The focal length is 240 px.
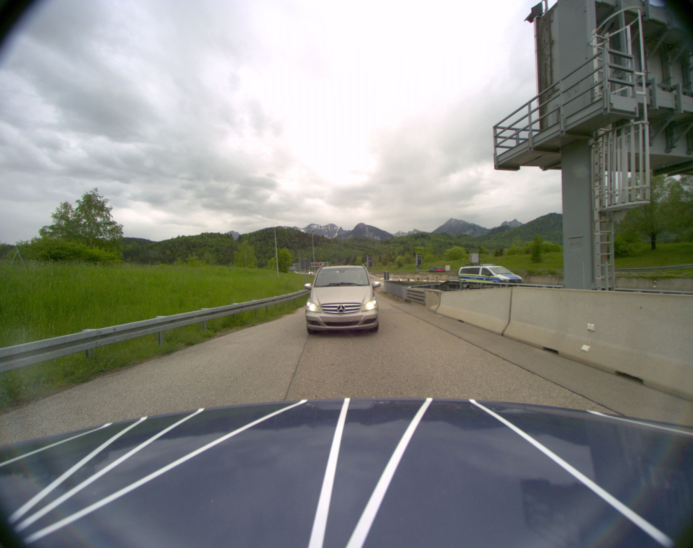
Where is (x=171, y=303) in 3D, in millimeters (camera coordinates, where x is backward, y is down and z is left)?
(-8952, 975, 6492)

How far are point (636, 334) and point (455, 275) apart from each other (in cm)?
3090

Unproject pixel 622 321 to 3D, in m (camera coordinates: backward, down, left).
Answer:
(-3.45, 0.64, -3.90)

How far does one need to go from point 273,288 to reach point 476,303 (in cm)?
1402

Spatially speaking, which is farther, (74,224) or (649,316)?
(74,224)

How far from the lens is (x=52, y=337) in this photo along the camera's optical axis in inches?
210

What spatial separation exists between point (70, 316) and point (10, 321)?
43.9 inches

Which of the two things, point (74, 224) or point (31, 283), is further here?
point (74, 224)

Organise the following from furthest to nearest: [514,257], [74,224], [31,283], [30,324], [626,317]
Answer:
[514,257] > [74,224] > [31,283] > [30,324] > [626,317]

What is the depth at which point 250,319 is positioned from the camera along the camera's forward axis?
29.2 feet

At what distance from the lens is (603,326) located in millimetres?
3691

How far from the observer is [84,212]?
1167 inches

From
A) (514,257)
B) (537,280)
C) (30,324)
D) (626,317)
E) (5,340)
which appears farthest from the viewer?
(514,257)

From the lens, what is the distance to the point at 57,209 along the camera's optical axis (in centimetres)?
2922

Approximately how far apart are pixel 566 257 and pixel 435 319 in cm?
407

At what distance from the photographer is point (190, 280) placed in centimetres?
1325

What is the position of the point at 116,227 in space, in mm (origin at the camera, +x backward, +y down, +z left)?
(-32282, -6530, 30743)

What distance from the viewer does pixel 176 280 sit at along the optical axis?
42.7ft

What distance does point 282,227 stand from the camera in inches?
1063

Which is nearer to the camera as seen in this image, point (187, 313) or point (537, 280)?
point (187, 313)

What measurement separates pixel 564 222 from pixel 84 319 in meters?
13.1

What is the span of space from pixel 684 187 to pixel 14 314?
5587 cm

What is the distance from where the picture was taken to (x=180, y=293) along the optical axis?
1006 cm
